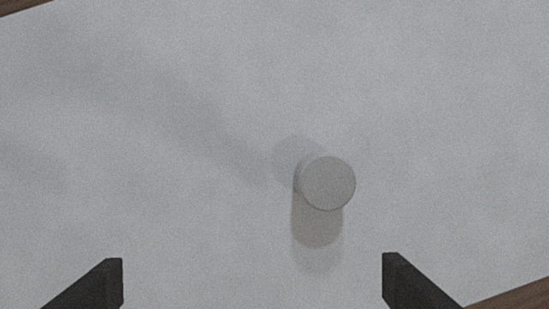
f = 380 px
* **the cylinder at 324,180 depth:** 21.3 centimeters
* **pixel 377,19 z-depth:** 23.7 centimeters
* **pixel 508,186 camera depth:** 25.1 centimeters
* **sensor-to-pixel 301,75 distance:** 23.7 centimeters
* **pixel 180,45 z distance from camera:** 23.1 centimeters
* **pixel 317,105 depth from viewpoint:** 23.9 centimeters
* **point-to-point distance the cylinder at 324,180–pixel 508,186:** 13.2 centimeters
* **spatial distance pixel 301,75 to pixel 377,19:** 5.9 centimeters
